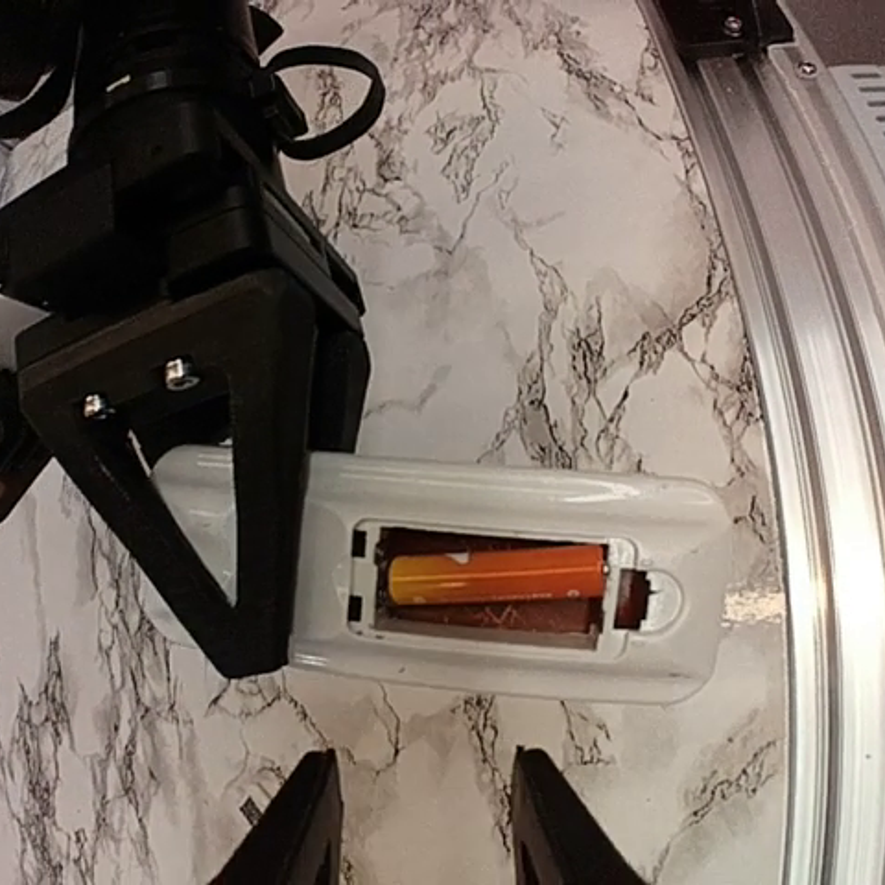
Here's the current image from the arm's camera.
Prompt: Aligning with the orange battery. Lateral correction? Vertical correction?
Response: Approximately 0.8 inches to the right and 0.7 inches up.

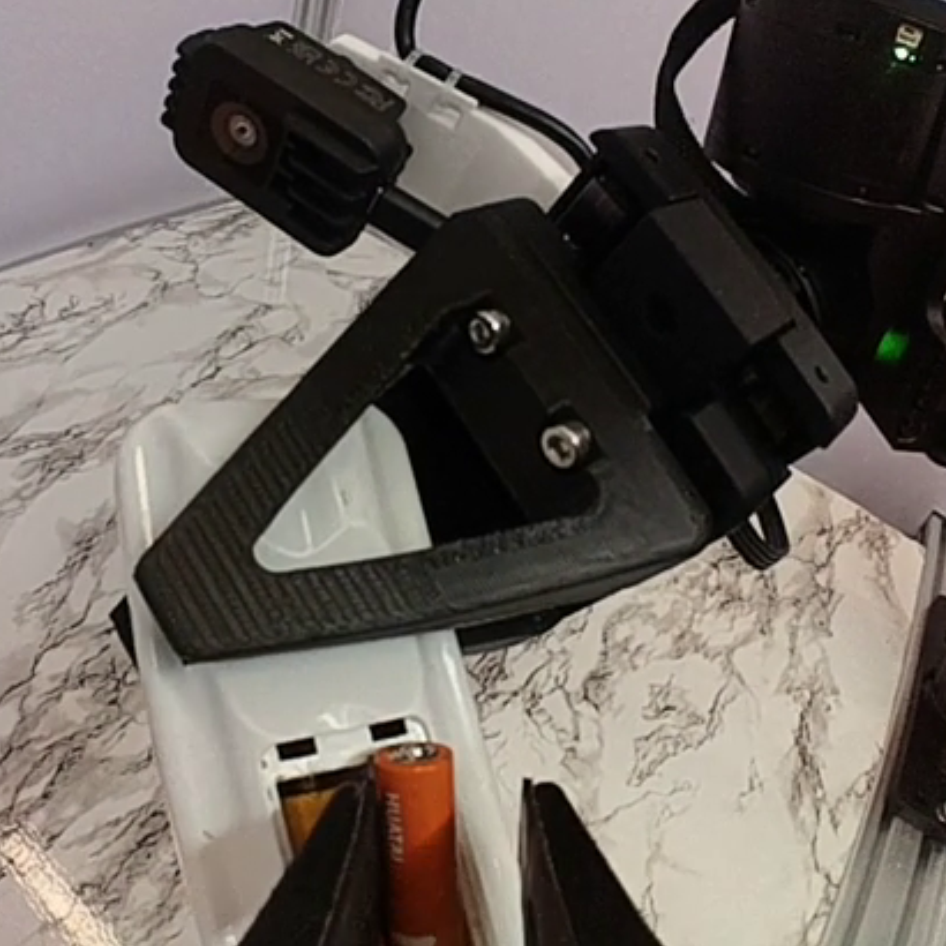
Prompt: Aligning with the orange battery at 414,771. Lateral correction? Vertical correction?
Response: Approximately 0.2 inches to the left and 0.3 inches up.

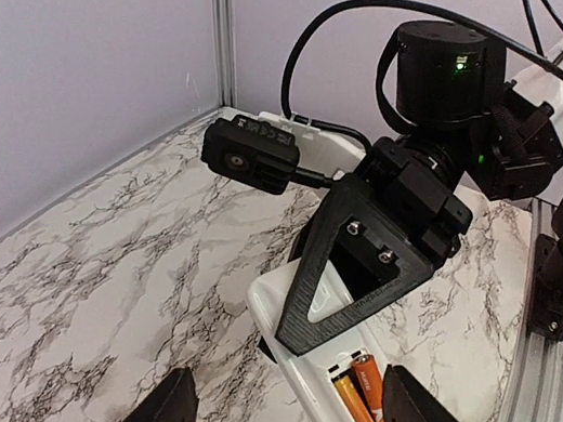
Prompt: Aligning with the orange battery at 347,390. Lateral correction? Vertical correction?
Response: Approximately 1.1 inches to the right and 2.2 inches down.

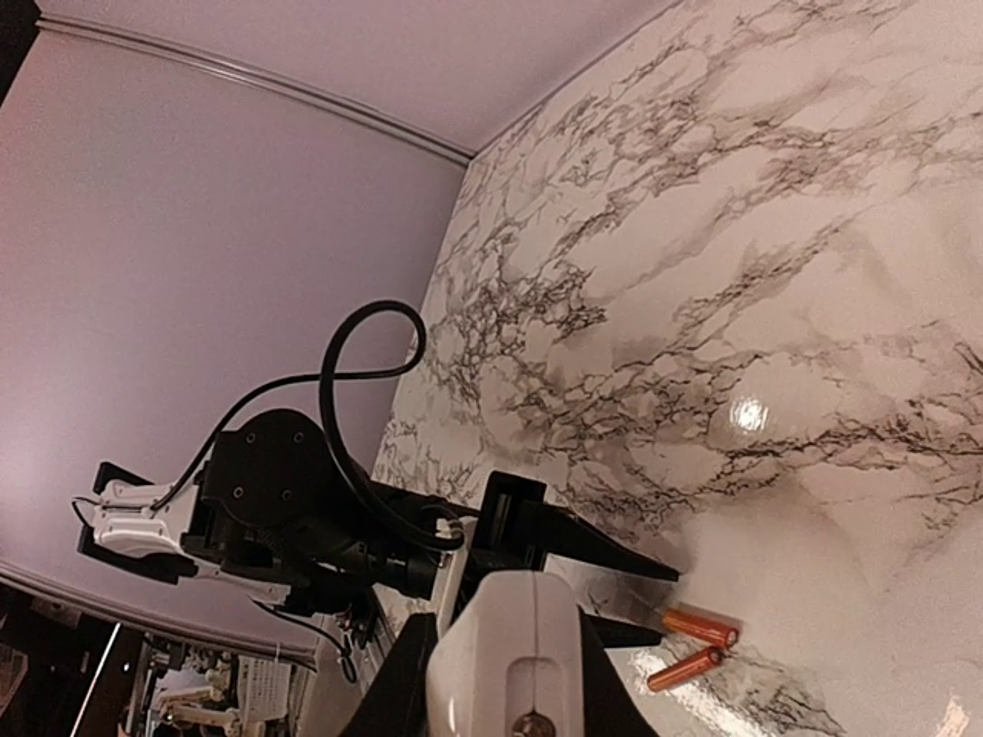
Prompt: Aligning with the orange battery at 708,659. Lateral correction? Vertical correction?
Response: Approximately 4.0 inches to the right and 4.8 inches down.

